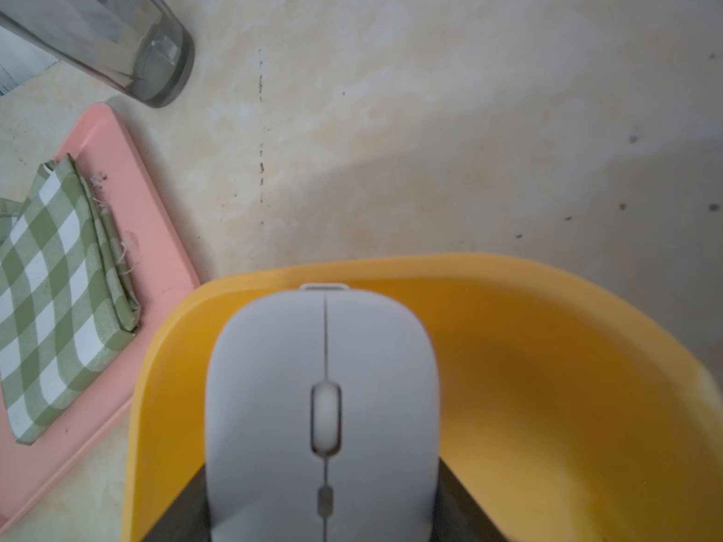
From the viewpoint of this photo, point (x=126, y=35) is 18 centimeters away.
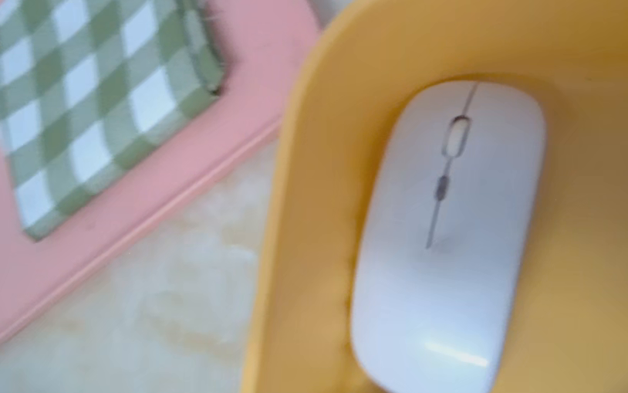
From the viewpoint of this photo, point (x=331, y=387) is 19 centimeters away.
